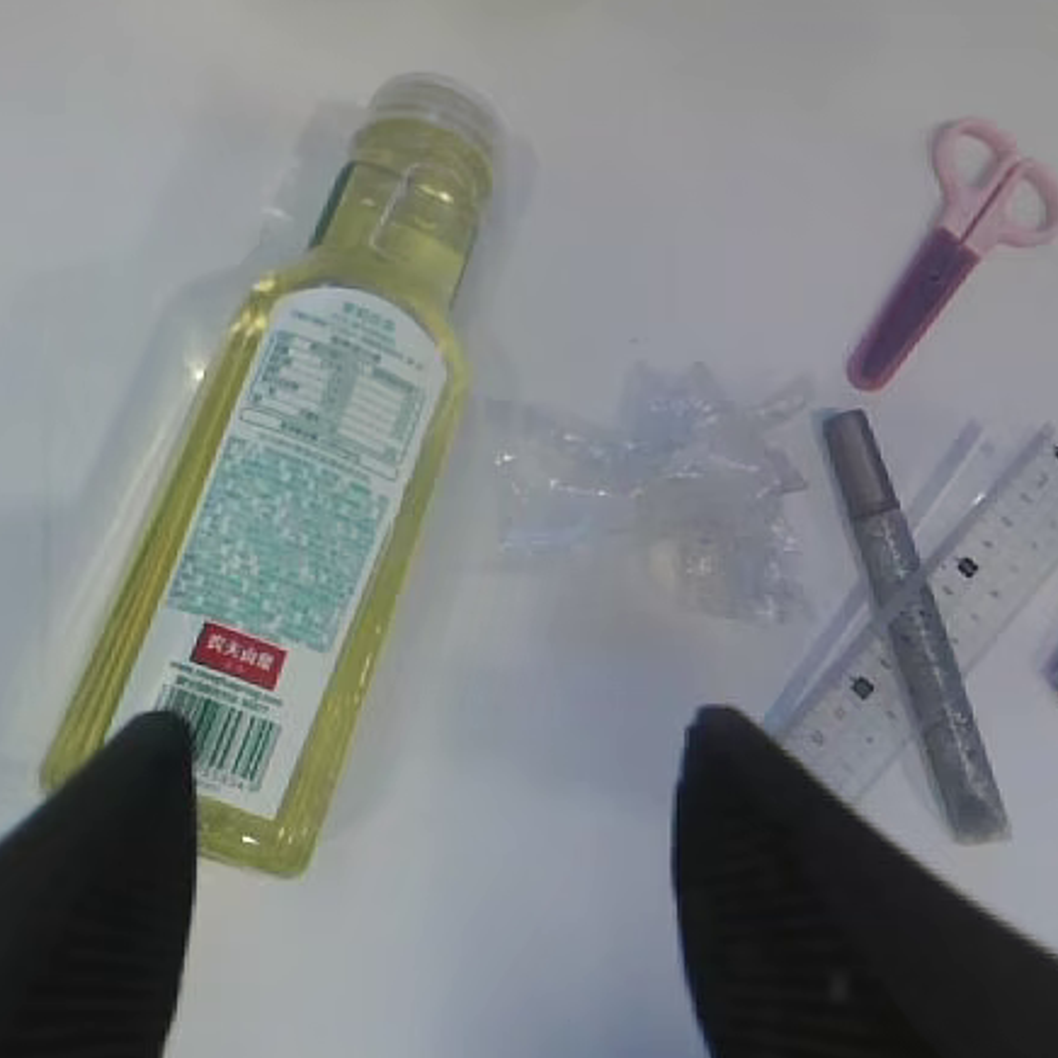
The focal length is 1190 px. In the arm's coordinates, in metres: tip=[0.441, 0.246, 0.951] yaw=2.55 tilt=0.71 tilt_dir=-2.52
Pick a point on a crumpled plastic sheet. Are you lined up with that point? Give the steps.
Crumpled plastic sheet: at (658, 457)
Going straight down, the gripper lands at: (246, 831)
Error right in the image ≈ 0.126 m
Error up in the image ≈ 0.108 m
Image right, in the arm's axes = (cos(yaw), sin(yaw)) = (cos(2.55), sin(2.55)) = (-0.830, 0.558)
Image up, in the arm's axes = (-sin(yaw), cos(yaw)) = (-0.558, -0.830)
Move = error right * image right + error up * image up = 0.126 * (-0.830, 0.558) + 0.108 * (-0.558, -0.830) = (-0.165, -0.019) m
New position = tip + move = (0.441, 0.246) + (-0.165, -0.019) = (0.276, 0.227) m
Distance to move = sqrt((-0.165)^2 + (-0.019)^2) = 0.166 m
Lined up (within 0.02 m)? 0.166 >= 0.02, so no
